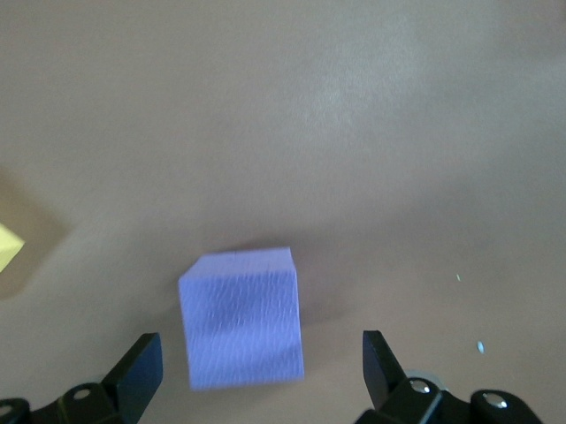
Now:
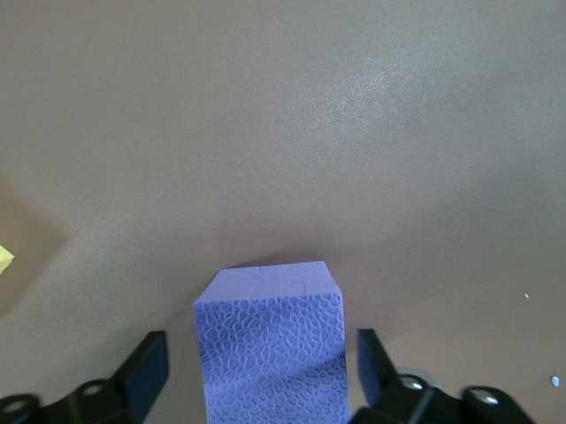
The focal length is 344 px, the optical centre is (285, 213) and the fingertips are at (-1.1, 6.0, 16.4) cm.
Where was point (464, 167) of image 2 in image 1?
[407, 170]
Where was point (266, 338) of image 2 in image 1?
[235, 309]
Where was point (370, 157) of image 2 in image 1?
[329, 161]
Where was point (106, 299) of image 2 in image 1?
[103, 281]
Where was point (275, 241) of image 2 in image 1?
[249, 231]
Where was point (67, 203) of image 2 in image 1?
[71, 197]
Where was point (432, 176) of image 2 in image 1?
[381, 177]
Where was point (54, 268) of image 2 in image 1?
[58, 254]
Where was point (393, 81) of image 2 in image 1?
[348, 97]
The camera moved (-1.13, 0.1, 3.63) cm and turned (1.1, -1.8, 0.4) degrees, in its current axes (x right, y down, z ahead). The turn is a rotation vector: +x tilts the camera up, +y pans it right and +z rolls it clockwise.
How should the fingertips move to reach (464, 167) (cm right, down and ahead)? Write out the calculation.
Match in image 1: (407, 170)
Lens distortion: small
With the camera's turn undone = (407, 170) rotated by (-1.1, 1.8, -0.4) degrees = (419, 175)
Parallax in x = 419 - 464 = -45 px
Pixels from centre = 419 - 285 = 134 px
Depth = (focal length · move right - pixels from centre · move ahead) / parallax = (344 · (-1.13) - 134 · 3.63) / (-45) = (-388.72 - 486.42) / (-45) = -875.14 / (-45) = 19.4 cm
Right of the camera = (x - centre x) · depth / focal length = (464 - 285) · 19.4 / 344 = 10.1 cm
Down from the camera = (y - centre y) · depth / focal length = (167 - 213) · 19.4 / 344 = -2.6 cm
Offset = (right, down, depth) - fingertips = (10.1, -2.6, 19.4) - (-1.1, 6.0, 16.4) = (11.2, -8.6, 3.0) cm
Between the fingers? no
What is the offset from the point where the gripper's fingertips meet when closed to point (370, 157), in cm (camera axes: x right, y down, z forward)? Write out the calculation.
Match in image 1: (329, 161)
Lens distortion: small
With the camera's turn undone = (329, 161) rotated by (-1.1, 1.8, -0.4) degrees = (340, 167)
Parallax in x = 340 - 370 = -30 px
Pixels from centre = 340 - 285 = 55 px
Depth = (focal length · move right - pixels from centre · move ahead) / parallax = (344 · (-1.13) - 55 · 3.63) / (-30) = (-388.72 - 199.65) / (-30) = -588.37 / (-30) = 19.6 cm
Right of the camera = (x - centre x) · depth / focal length = (370 - 285) · 19.6 / 344 = 4.8 cm
Down from the camera = (y - centre y) · depth / focal length = (157 - 213) · 19.6 / 344 = -3.2 cm
Offset = (right, down, depth) - fingertips = (4.8, -3.2, 19.6) - (-1.1, 6.0, 16.4) = (5.9, -9.2, 3.2) cm
Between the fingers? no
